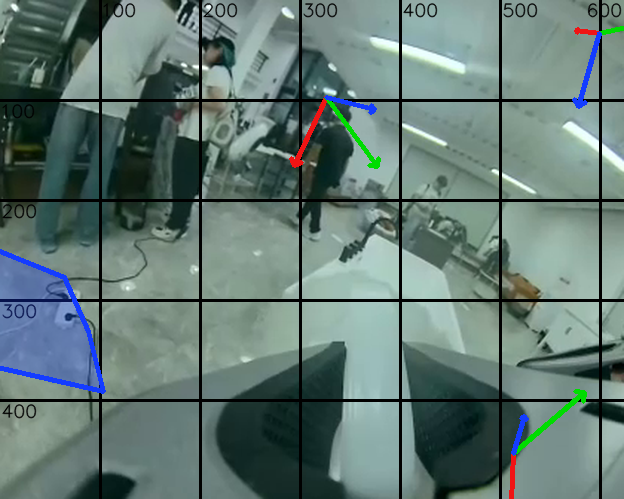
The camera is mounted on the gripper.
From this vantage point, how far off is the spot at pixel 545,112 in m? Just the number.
1.56
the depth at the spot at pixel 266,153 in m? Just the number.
3.00
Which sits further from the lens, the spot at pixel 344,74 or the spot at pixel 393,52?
spot at pixel 344,74
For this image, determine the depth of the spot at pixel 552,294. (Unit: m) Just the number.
2.64
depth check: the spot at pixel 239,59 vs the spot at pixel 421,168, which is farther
spot at pixel 421,168
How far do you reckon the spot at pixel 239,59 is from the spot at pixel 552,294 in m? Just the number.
6.01
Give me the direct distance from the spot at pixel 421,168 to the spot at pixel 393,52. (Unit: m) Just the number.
3.39
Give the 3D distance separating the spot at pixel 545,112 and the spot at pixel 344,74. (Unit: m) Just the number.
3.82
